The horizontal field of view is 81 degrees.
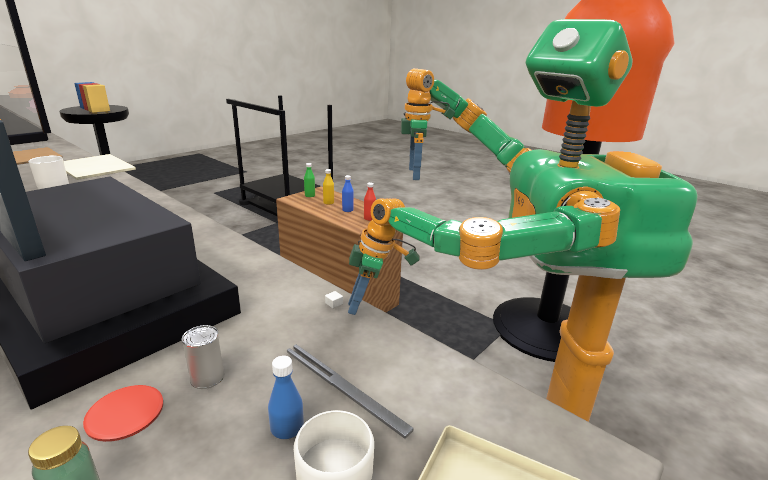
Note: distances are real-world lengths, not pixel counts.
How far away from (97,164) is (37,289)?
55.16 inches

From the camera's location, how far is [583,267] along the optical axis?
89.9 cm

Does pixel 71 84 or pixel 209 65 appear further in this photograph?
pixel 209 65

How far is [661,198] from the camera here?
847 mm

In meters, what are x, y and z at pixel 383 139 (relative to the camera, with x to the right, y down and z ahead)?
(-0.008, -1.554, 6.902)

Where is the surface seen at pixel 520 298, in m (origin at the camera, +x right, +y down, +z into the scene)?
(0.861, 0.369, 2.817)

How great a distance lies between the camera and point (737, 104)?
5.063 meters

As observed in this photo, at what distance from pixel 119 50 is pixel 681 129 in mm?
6636

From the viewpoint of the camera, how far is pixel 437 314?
2652mm

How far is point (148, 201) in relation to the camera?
3.222 ft

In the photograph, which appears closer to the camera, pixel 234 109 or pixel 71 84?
pixel 234 109

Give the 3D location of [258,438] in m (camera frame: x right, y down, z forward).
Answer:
(-0.191, 0.302, 0.679)

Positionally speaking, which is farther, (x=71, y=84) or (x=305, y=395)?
(x=71, y=84)

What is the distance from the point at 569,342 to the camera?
3.729 ft

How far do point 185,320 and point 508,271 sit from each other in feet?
8.683

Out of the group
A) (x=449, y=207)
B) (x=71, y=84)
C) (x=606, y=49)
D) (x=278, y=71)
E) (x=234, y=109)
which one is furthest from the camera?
(x=278, y=71)

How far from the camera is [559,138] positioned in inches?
255.97

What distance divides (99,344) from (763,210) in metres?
5.792

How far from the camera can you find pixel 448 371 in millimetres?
828

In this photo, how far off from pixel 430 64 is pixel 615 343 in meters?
6.229

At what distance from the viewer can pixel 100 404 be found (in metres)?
0.719

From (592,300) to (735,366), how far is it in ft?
6.351

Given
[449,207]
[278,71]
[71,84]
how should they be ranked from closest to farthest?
[449,207], [71,84], [278,71]
